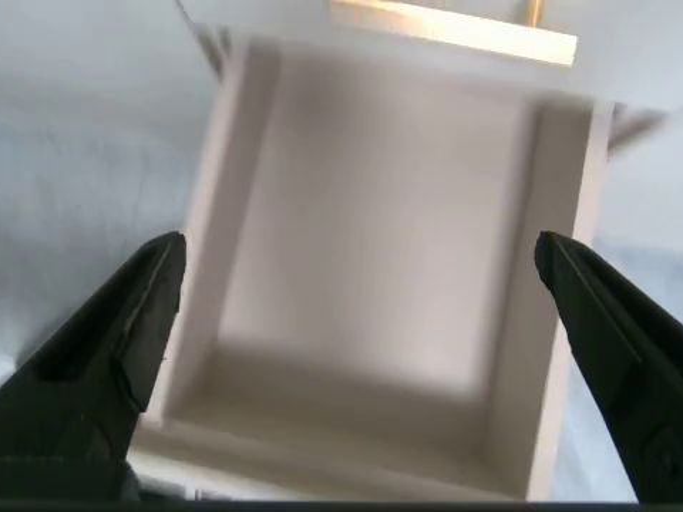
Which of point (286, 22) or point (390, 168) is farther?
point (390, 168)

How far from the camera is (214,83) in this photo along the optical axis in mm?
466

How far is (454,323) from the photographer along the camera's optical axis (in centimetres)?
54.1

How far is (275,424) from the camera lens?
497 mm

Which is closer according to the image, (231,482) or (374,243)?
(231,482)

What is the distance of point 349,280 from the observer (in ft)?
1.805

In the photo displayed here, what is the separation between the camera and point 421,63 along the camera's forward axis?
36.4 cm

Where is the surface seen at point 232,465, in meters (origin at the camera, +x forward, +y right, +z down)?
(0.398, -0.094, 0.181)

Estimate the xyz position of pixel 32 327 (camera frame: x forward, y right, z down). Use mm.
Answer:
(929, -633, 147)

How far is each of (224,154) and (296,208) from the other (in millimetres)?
142

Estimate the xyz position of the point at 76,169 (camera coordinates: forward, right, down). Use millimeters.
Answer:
(935, -544, -177)

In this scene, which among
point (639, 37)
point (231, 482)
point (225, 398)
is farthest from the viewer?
point (225, 398)

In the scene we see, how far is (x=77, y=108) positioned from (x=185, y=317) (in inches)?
16.72

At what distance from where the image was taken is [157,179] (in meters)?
0.929

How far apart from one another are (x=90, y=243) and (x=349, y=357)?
0.664 metres

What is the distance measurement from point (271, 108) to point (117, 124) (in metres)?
0.294

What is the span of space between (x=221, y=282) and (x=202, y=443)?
0.559 feet

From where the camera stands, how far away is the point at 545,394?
408mm

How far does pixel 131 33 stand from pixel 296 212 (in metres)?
0.251

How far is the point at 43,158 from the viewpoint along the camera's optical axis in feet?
3.072

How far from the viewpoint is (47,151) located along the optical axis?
0.936 m

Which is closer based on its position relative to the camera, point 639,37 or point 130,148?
point 639,37

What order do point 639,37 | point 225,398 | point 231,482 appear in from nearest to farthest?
point 639,37 → point 231,482 → point 225,398
